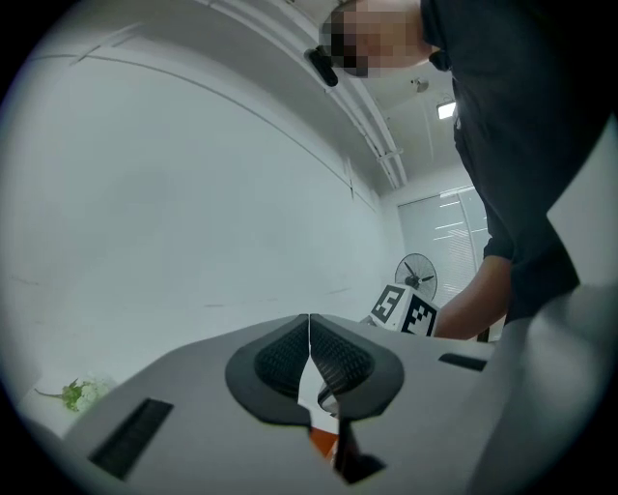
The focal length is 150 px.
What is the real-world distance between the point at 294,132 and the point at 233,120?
0.491m

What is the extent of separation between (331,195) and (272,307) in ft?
3.119

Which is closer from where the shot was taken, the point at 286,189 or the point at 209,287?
the point at 209,287

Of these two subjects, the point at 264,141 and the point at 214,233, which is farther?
the point at 264,141

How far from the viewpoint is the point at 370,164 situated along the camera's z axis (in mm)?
2412

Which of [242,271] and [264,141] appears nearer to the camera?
[242,271]

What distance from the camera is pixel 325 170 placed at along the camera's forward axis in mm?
1174

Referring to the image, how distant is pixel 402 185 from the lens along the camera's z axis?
87.48 inches

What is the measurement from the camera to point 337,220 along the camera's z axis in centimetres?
116.4

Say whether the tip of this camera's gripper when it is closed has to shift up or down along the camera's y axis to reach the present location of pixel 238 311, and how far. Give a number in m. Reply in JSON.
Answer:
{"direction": "down", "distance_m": 0.205}

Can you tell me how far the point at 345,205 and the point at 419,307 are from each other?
127.8 cm

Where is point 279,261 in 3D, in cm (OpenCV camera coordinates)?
(-14.4, 7.4, 70.0)

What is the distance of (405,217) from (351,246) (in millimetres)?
1612

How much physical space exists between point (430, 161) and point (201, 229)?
10.569 ft

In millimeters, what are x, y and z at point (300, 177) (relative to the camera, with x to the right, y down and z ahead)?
(-54, -458, 911)

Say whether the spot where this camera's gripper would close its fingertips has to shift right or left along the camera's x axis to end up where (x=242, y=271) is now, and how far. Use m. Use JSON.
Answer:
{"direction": "left", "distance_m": 0.278}

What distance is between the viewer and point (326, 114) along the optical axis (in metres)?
1.491

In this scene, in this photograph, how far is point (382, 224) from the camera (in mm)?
2265

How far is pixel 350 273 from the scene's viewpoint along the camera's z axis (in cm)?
118.4

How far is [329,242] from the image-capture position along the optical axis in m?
1.033

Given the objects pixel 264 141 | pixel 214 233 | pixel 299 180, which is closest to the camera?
pixel 214 233

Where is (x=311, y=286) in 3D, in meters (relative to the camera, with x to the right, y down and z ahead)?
(0.014, 0.234, 0.828)

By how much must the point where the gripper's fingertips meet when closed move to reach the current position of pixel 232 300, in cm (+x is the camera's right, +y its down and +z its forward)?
(-30.5, 15.5, 39.7)

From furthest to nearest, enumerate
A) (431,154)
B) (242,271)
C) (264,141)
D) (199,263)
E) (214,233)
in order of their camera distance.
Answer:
(431,154), (264,141), (242,271), (214,233), (199,263)

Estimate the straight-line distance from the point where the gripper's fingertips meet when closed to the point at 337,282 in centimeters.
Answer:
96.3

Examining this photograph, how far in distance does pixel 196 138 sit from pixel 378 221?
7.326 feet

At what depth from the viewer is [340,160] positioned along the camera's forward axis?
1.498 m
